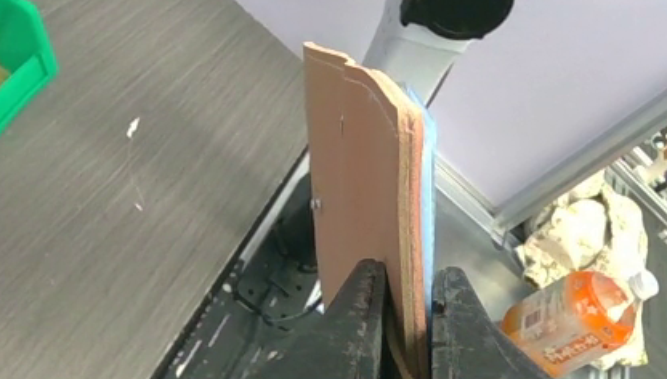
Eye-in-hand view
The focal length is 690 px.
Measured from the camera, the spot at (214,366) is 616 millimetres away.
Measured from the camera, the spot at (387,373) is 121 millimetres away.
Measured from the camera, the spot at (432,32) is 455 millimetres away.
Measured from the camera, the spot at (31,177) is 610 millimetres away.
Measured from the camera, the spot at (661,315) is 2910 millimetres away.
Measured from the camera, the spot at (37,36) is 615 millimetres away.
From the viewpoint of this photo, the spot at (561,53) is 823 millimetres away.
